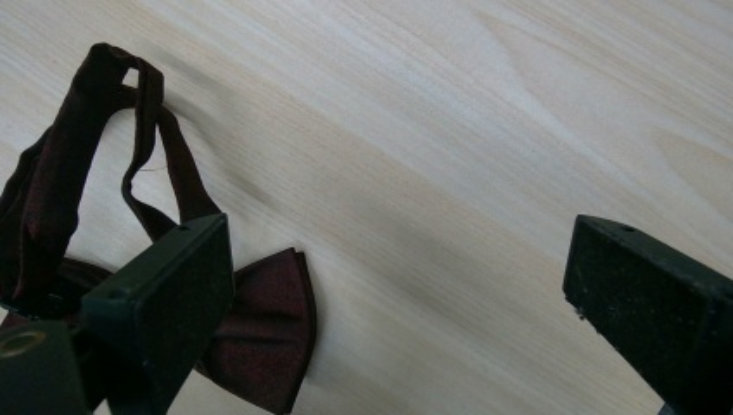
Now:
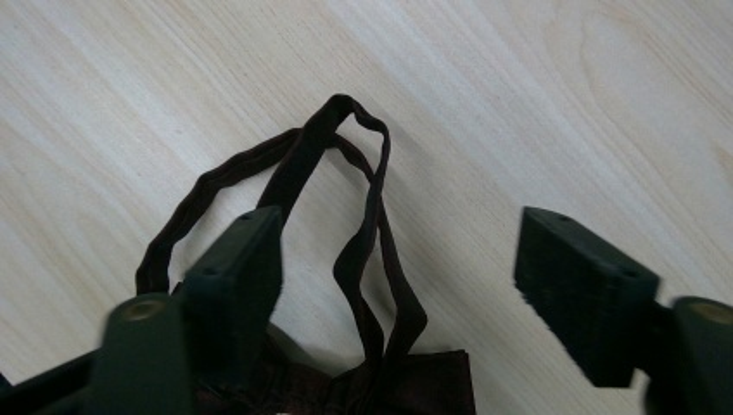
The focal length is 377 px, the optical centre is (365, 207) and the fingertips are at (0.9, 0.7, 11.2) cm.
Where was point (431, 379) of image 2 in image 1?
[265, 277]
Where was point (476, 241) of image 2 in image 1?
[290, 152]
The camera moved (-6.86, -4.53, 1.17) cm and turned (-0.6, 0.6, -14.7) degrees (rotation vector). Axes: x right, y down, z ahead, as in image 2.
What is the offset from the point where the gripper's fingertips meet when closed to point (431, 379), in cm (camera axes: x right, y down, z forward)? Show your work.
In image 1: (265, 277)
Lens distortion: small
Without the rotation = (265, 277) rotated by (0.6, -0.6, 14.7) degrees = (247, 245)
Disparity in x = 247 - 431 = -184 px
Pixels from centre = 247 - 365 = -118 px
Depth = (focal length · move right - pixels from centre · move ahead) / disparity = (377 · (-6.86) - (-118) · 1.17) / (-184) = (-2586.22 - (-138.06)) / (-184) = -2448.16 / (-184) = 13.3 cm
Right of the camera = (x - centre x) · depth / focal length = (431 - 365) · 13.3 / 377 = 2.3 cm
Down from the camera = (y - centre y) · depth / focal length = (379 - 207) · 13.3 / 377 = 6.1 cm
Offset = (right, down, depth) - fingertips = (2.3, 6.1, 13.3) - (0.9, 0.7, 11.2) = (1.4, 5.4, 2.1) cm
Is that point where the fingertips would close? no
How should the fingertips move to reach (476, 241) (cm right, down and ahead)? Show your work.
In image 1: (290, 152)
Lens distortion: small
Without the rotation = (290, 152) rotated by (0.6, -0.6, 14.7) degrees = (303, 130)
Disparity in x = 303 - 476 = -173 px
Pixels from centre = 303 - 365 = -62 px
Depth = (focal length · move right - pixels from centre · move ahead) / disparity = (377 · (-6.86) - (-62) · 1.17) / (-173) = (-2586.22 - (-72.54)) / (-173) = -2513.68 / (-173) = 14.5 cm
Right of the camera = (x - centre x) · depth / focal length = (476 - 365) · 14.5 / 377 = 4.3 cm
Down from the camera = (y - centre y) · depth / focal length = (241 - 207) · 14.5 / 377 = 1.3 cm
Offset = (right, down, depth) - fingertips = (4.3, 1.3, 14.5) - (0.9, 0.7, 11.2) = (3.4, 0.6, 3.3) cm
Is that point where the fingertips would close? no
